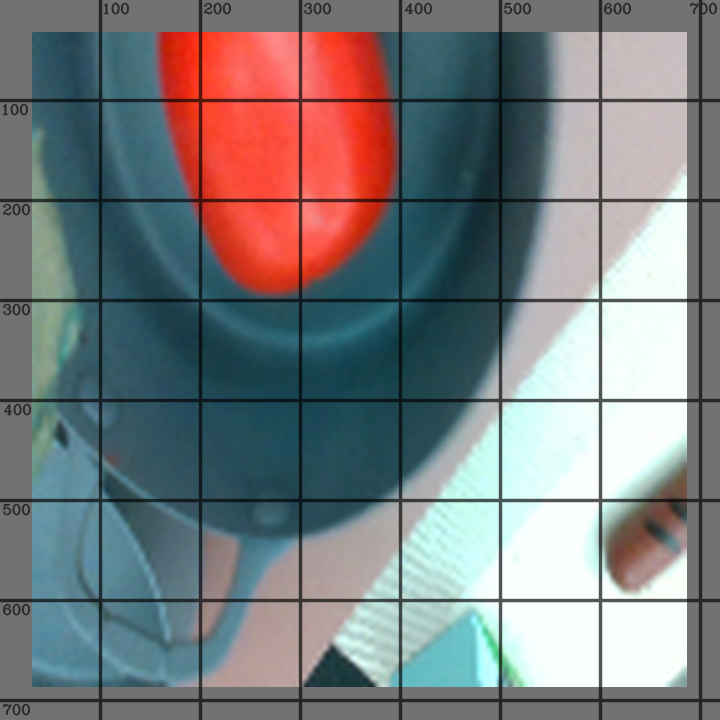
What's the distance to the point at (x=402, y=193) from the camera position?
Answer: 16.2 centimetres
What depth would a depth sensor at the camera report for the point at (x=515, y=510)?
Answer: 26.4 centimetres
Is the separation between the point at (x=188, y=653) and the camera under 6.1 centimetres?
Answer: no
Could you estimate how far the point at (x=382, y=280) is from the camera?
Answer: 16.9 centimetres
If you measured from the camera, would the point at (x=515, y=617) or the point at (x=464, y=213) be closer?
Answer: the point at (x=464, y=213)
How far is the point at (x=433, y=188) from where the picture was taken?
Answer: 16.1 centimetres
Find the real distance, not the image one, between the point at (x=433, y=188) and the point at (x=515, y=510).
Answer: 13.8 centimetres
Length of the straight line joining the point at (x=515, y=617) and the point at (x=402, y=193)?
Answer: 18.0 centimetres
